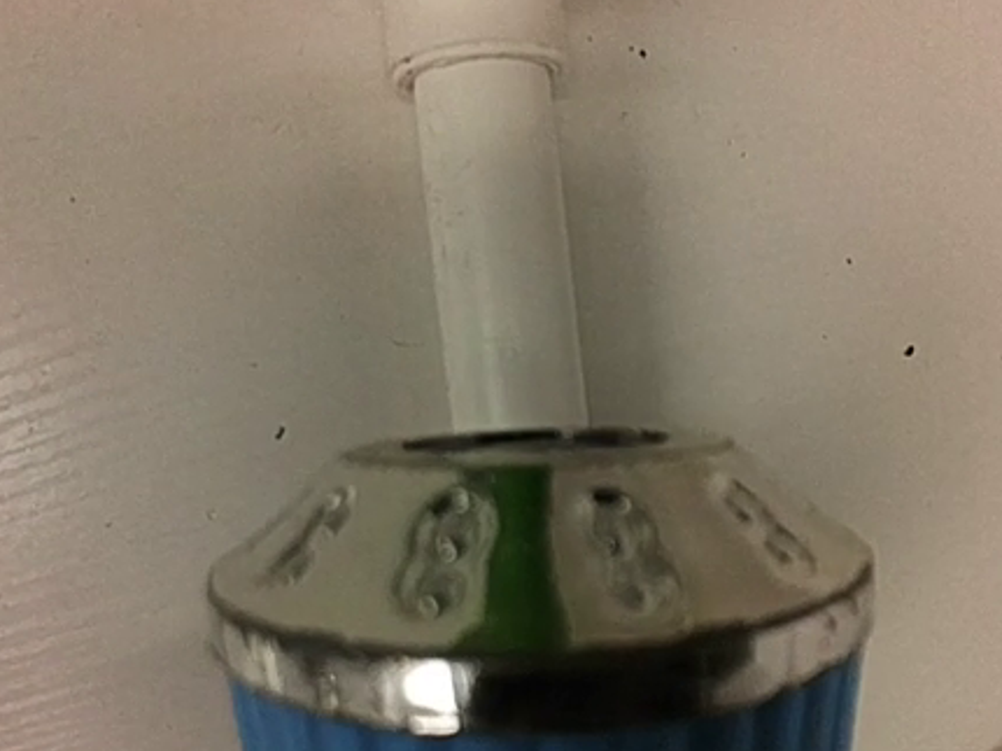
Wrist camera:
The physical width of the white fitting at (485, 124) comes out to 2.6 cm.
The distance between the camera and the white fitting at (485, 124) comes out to 14.2 cm.
